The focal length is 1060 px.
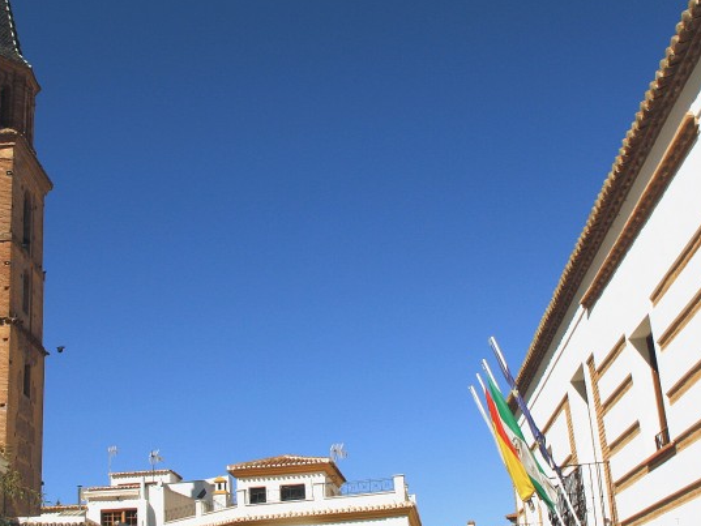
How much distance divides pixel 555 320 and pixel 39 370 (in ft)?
82.1

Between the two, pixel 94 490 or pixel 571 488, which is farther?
pixel 94 490

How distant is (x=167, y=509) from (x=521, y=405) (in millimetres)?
29603

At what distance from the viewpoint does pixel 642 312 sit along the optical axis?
1126cm

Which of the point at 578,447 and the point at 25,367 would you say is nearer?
the point at 578,447

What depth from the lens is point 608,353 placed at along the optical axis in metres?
13.0

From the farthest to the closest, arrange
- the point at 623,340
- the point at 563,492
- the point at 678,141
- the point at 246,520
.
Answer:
the point at 246,520 → the point at 563,492 → the point at 623,340 → the point at 678,141

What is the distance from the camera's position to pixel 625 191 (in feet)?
38.0

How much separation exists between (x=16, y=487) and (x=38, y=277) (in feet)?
62.1

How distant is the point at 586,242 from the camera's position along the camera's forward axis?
1323 centimetres

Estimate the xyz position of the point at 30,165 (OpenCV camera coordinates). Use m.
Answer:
(-11.58, -3.54, 38.02)

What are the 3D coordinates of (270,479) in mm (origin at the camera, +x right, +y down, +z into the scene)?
(-3275, 8860, 43699)

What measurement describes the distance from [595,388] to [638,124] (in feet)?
15.8

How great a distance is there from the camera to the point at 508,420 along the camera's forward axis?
14338 mm

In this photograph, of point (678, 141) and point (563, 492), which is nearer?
point (678, 141)

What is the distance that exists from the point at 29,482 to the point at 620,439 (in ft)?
88.1

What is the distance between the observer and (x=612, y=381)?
13058 mm

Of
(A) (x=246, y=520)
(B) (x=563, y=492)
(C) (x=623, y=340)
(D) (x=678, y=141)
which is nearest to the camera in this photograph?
(D) (x=678, y=141)

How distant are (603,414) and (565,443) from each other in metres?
3.11

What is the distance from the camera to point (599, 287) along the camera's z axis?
13.4 m

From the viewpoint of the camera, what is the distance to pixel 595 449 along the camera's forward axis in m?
14.4

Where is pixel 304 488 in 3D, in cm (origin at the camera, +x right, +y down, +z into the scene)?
(-185, 903, 4281)

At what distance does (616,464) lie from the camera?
13.2 metres
